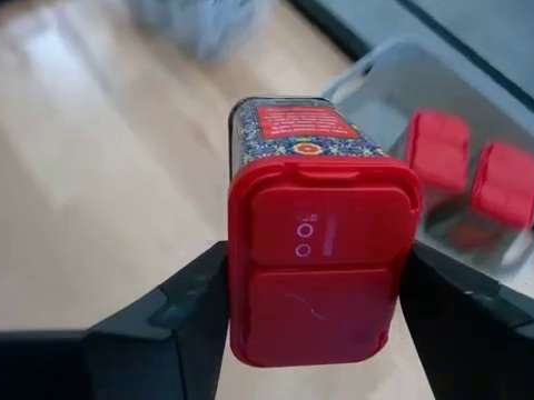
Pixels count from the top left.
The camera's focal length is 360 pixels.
Between the red packet at [317, 261] and the cap at [243, 250], the distance is 18 millimeters.
The real width of the cap at [243, 250] is roughly 44 millimeters.
Relative to the camera, the red packet at [317, 261] sits at a depth of 89 millimeters.
